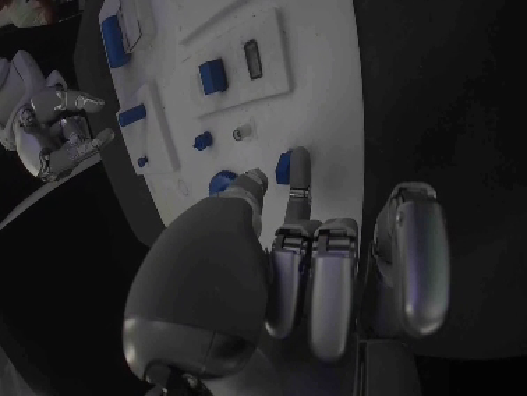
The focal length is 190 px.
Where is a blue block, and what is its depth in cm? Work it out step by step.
Location: (214, 75)
Opposite edges: (209, 61), (217, 92)
Apparent size = sqrt((217 - 209)**2 + (92 - 61)**2) = 32 px
Physical size ~ 2.2 cm
Distance = focal length * physical size / apparent size = 190 * 2.2 / 32 = 13.1 cm
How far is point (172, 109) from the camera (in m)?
0.216
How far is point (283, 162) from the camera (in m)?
0.148
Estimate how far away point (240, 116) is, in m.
0.171
